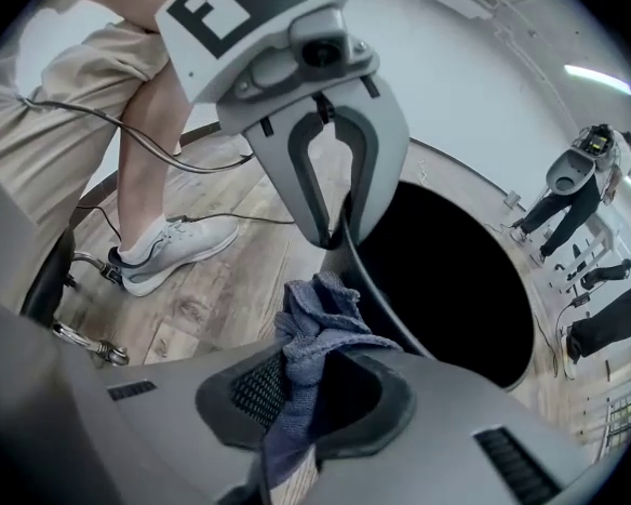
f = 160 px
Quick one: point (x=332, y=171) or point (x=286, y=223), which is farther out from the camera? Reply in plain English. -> Point (x=332, y=171) is the farther one.
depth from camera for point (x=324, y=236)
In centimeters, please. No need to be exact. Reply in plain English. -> About 12 cm from the camera.
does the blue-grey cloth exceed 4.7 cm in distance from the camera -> Yes
